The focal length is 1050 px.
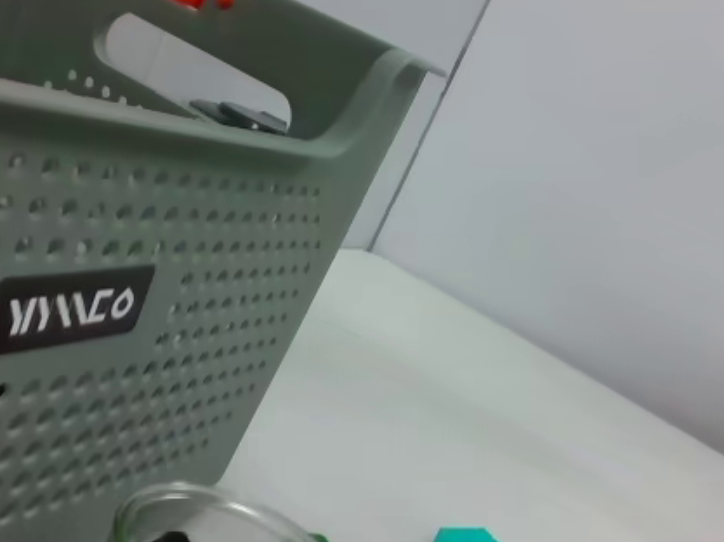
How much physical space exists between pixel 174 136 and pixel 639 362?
72.9 cm

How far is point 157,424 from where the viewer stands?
0.340 m

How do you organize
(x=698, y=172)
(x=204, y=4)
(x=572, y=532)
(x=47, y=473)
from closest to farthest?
(x=47, y=473) → (x=204, y=4) → (x=572, y=532) → (x=698, y=172)

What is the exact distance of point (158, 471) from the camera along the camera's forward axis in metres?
0.356

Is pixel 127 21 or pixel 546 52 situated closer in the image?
pixel 127 21

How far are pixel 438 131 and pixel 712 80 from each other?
23.3cm

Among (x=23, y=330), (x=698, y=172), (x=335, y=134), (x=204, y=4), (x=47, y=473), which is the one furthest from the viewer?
(x=698, y=172)

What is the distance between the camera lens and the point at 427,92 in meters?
0.956

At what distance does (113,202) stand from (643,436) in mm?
641

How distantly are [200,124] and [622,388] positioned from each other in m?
0.718

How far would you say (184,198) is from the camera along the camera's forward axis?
28.8 cm

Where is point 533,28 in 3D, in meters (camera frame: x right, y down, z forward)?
(0.149, -0.211, 0.941)

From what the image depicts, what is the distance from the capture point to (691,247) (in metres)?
0.901

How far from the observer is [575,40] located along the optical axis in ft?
3.046

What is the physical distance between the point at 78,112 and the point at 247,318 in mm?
144

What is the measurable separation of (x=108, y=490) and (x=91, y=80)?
0.227m

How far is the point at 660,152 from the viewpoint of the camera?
907mm

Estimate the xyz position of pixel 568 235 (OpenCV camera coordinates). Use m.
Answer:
(0.180, -0.031, 0.938)

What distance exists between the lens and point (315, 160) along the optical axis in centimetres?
32.6

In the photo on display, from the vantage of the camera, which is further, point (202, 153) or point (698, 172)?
point (698, 172)

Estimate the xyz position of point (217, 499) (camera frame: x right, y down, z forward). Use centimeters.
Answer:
(-4.6, 7.3, 33.2)

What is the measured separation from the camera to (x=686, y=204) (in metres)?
0.902

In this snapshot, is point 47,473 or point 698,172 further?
point 698,172
